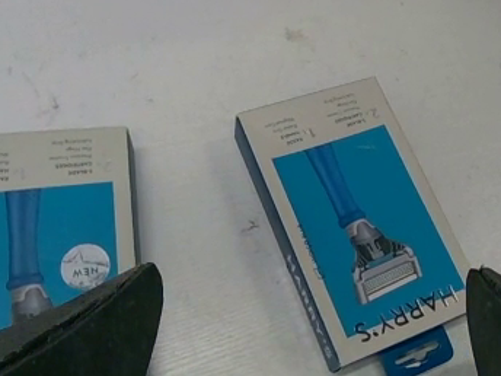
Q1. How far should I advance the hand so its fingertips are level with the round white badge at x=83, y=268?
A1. 4 inches

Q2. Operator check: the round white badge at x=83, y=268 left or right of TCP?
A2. Left

